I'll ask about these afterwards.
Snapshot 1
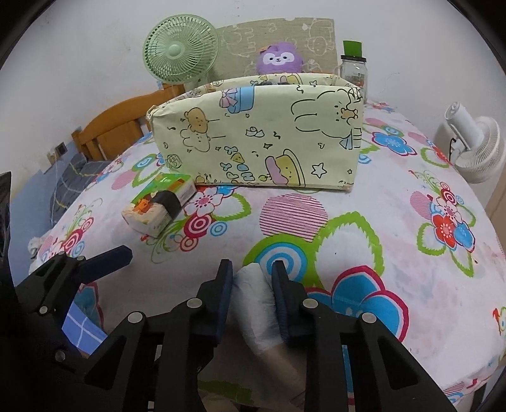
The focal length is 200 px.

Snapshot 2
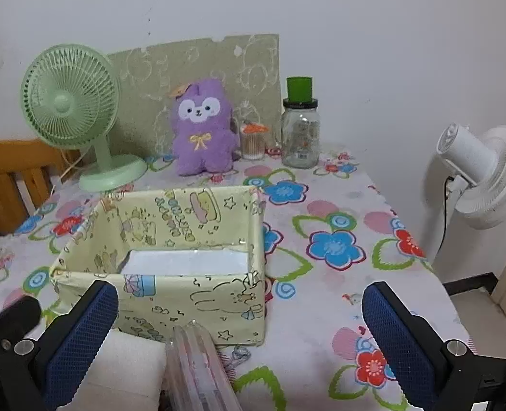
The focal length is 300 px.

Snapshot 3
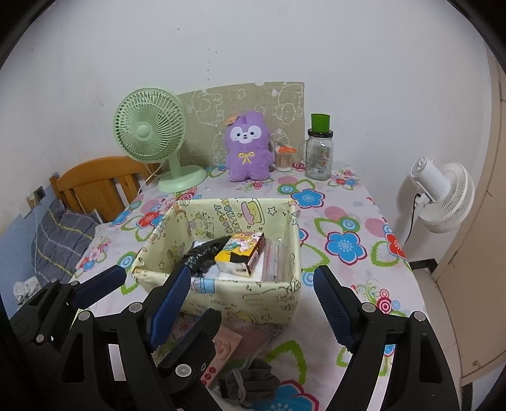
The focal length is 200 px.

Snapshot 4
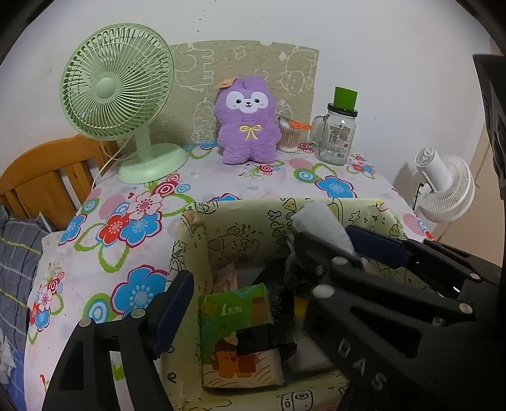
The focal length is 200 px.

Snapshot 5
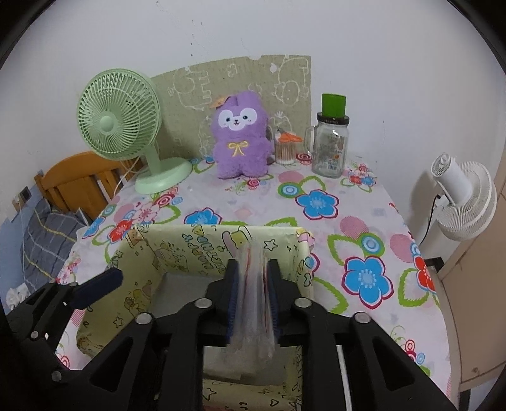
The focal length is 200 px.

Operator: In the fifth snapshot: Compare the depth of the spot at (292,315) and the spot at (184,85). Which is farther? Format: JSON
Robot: {"result": "spot at (184,85)"}
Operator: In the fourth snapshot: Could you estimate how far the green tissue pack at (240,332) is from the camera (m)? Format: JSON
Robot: {"result_m": 0.110}
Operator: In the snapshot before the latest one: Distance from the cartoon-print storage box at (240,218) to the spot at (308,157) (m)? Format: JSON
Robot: {"result_m": 0.357}
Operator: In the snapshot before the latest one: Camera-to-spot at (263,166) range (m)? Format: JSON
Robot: {"result_m": 0.423}
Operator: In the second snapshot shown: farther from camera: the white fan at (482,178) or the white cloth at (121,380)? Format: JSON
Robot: {"result": "white fan"}
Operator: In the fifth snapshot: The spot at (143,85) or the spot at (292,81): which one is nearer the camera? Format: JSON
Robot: {"result": "spot at (143,85)"}
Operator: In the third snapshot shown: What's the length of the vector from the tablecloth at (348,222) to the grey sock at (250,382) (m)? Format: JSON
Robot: {"result_m": 0.350}
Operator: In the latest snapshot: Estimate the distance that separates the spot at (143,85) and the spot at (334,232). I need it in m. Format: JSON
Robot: {"result_m": 0.433}
